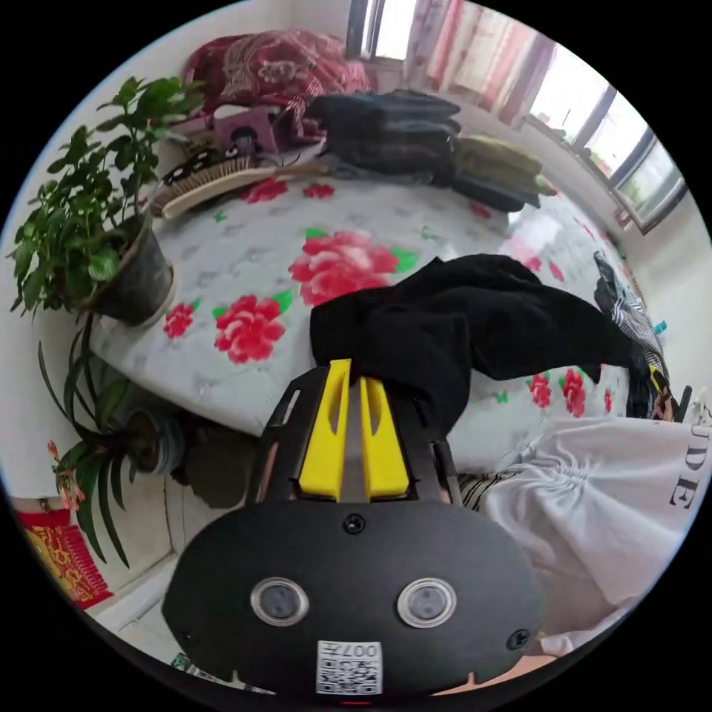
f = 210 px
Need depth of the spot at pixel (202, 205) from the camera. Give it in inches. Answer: 17.2 inches.
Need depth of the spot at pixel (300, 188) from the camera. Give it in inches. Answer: 18.4 inches.
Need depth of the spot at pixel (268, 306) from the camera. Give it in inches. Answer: 14.7 inches.
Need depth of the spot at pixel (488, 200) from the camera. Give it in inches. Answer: 20.6 inches.
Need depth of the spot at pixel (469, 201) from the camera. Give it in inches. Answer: 21.1 inches.
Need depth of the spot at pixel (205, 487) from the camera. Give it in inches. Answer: 27.2 inches.
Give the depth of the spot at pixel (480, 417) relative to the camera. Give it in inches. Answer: 13.9 inches.
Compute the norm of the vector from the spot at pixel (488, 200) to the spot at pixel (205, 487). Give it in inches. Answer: 64.5 inches.
